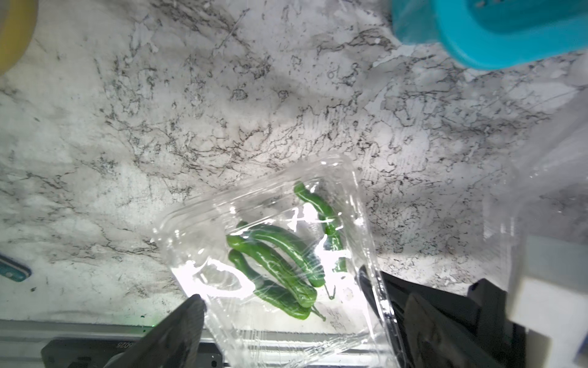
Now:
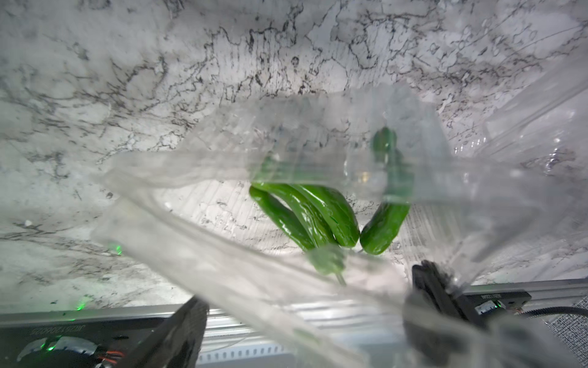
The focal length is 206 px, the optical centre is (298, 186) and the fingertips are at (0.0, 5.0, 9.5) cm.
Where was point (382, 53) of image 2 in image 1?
[418, 116]
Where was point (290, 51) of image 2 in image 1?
[352, 117]
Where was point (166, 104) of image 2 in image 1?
[266, 153]
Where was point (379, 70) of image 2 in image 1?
[417, 127]
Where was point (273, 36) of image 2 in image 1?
[341, 109]
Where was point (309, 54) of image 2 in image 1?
[365, 118]
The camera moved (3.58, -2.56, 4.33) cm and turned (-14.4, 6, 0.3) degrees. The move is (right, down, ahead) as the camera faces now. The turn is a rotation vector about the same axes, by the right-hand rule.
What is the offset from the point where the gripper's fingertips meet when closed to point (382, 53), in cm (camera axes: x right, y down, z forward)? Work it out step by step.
Match in image 1: (418, 116)
Lens distortion: small
Corrected for the turn = (418, 116) rotated by (14.4, -6, -0.3) degrees = (403, 57)
Shift in x = 403 - 382 = 21 px
Pixels from centre = 403 - 298 = 105 px
Depth = (focal length · move right - pixels from centre · move ahead) / shift = (206 · 3.58 - 105 · 4.33) / 21 = (737.48 - 454.65) / 21 = 282.83 / 21 = 13.5 cm
Right of the camera ≈ 5.4 cm
Down from the camera ≈ -8.2 cm
Offset = (right, down, depth) - fingertips = (5.4, -8.2, 13.5) - (0.0, 5.0, 9.5) = (5.4, -13.2, 4.0) cm
If I closed now, would that point be between the fingertips? no
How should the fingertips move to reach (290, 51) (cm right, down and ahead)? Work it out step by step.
Match in image 1: (352, 117)
Lens distortion: small
Corrected for the turn = (352, 117) rotated by (14.4, -6, -0.3) degrees = (334, 55)
Shift in x = 334 - 290 = 44 px
Pixels from centre = 334 - 298 = 36 px
Depth = (focal length · move right - pixels from centre · move ahead) / shift = (206 · 3.58 - 36 · 4.33) / 44 = (737.48 - 155.88) / 44 = 581.6 / 44 = 13.2 cm
Right of the camera ≈ -0.5 cm
Down from the camera ≈ -8.1 cm
Offset = (right, down, depth) - fingertips = (-0.5, -8.1, 13.2) - (0.0, 5.0, 9.5) = (-0.5, -13.1, 3.7) cm
If I closed now, would that point be between the fingertips? no
